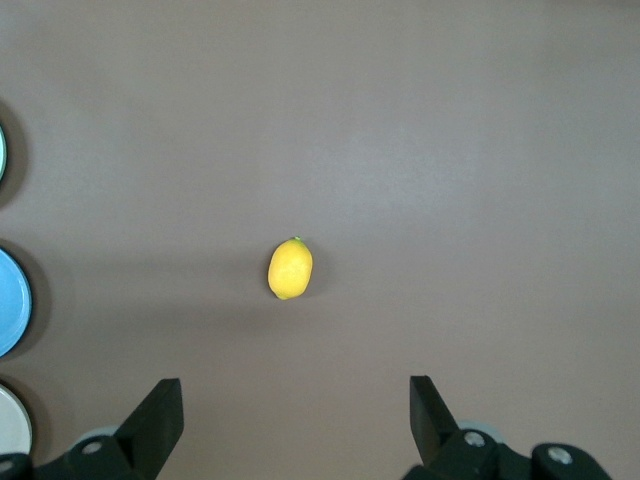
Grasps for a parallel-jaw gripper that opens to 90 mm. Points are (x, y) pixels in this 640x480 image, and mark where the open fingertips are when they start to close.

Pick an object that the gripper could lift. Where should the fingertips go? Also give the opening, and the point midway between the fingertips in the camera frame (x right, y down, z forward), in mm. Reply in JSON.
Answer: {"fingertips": [[264, 262], [317, 275]], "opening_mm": 79, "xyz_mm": [-46, 40, 563]}

